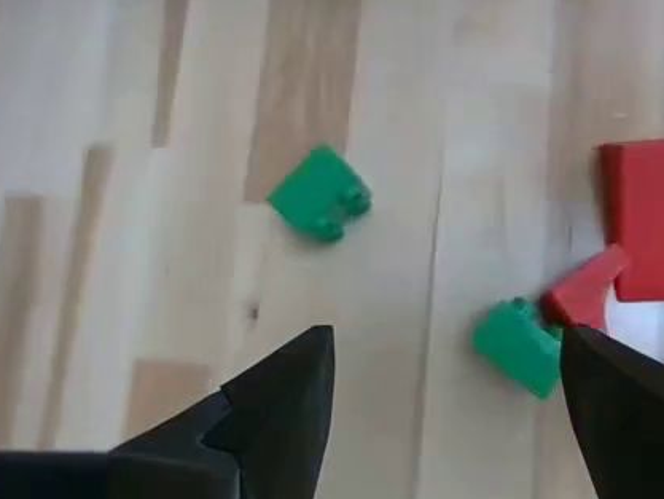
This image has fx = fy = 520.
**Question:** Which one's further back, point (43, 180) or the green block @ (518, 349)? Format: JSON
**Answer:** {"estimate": "point (43, 180)"}

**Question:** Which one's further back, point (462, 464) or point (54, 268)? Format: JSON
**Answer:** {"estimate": "point (54, 268)"}

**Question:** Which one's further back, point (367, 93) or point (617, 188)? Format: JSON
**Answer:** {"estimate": "point (367, 93)"}

